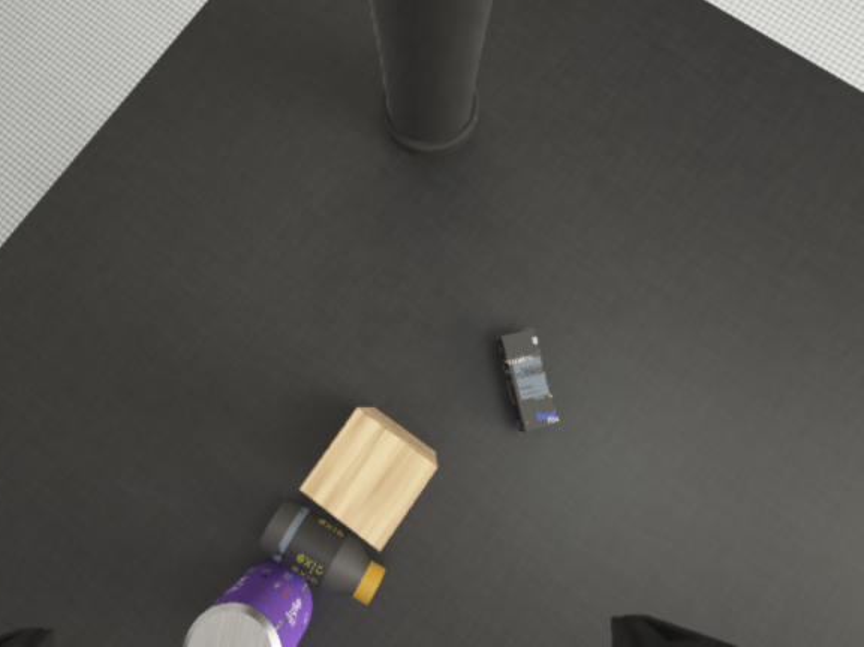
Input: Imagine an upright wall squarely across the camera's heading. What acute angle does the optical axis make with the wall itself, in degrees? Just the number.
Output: 7
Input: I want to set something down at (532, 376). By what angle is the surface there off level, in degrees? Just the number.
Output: 0
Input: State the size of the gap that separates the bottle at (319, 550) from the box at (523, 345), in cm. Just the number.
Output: 15
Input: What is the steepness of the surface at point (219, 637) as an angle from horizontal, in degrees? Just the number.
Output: 0
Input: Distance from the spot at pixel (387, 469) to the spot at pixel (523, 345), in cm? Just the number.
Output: 17
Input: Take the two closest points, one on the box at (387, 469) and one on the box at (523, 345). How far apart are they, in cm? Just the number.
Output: 7
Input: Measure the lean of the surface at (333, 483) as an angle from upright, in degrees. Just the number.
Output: 90
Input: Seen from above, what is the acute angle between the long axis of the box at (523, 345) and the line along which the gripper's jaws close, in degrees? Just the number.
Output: 79
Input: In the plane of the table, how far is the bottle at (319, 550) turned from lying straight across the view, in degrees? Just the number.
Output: 29
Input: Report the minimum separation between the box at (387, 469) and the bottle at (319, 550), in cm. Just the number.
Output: 3
